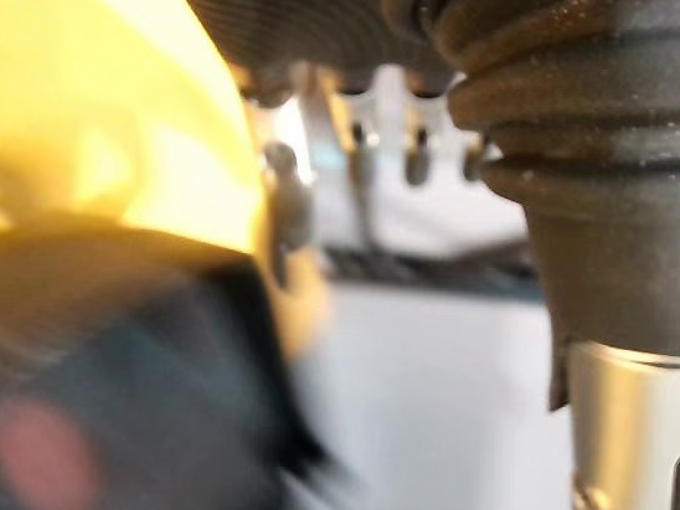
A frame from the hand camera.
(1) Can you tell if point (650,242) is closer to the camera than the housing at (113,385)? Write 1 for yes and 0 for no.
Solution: 1
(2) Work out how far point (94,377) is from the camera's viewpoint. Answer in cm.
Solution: Estimated at 13 centimeters.
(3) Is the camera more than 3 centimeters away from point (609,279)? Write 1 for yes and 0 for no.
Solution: 1
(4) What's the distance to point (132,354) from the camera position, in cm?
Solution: Close to 14 centimeters.
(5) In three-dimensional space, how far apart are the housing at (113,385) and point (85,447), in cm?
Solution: 2 centimeters
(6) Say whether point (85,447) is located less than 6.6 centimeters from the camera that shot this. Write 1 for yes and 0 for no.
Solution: 0
